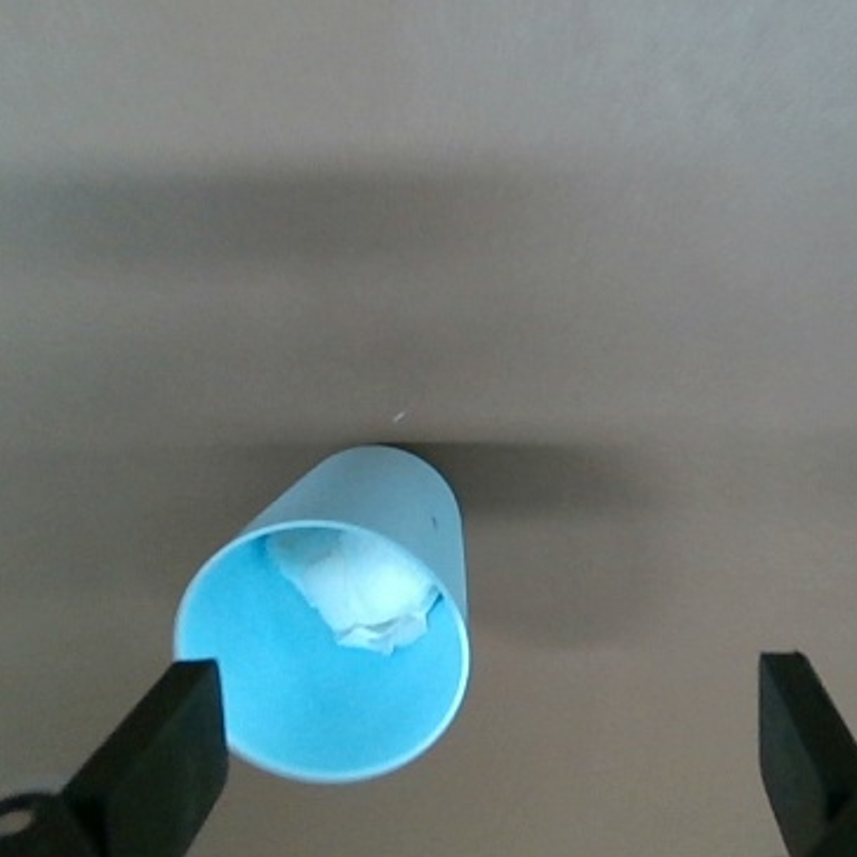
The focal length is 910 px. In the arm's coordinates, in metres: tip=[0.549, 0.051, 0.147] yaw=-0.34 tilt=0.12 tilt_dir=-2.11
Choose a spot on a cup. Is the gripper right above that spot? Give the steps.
Cup: pixel (321, 709)
Spot straight below the gripper: (527, 414)
Gap right in the picture ≈ -0.060 m
Gap up in the picture ≈ -0.073 m
Picture right, in the arm's axes = (cos(yaw), sin(yaw)) = (cos(-0.34), sin(-0.34)) = (0.943, -0.333)
Picture up, in the arm's axes = (-sin(yaw), cos(yaw)) = (0.333, 0.943)
Move = gap right · picture right + gap up · picture up = -0.060 · (0.943, -0.333) + (-0.073) · (0.333, 0.943) = (-0.081, -0.049) m
New position = tip + move = (0.549, 0.051) + (-0.081, -0.049) = (0.468, 0.002) m
Length of the move = √((-0.081)² + (-0.049)²) = 0.095 m
Lined up (within 0.02 m)? 0.095 ≥ 0.02, so no
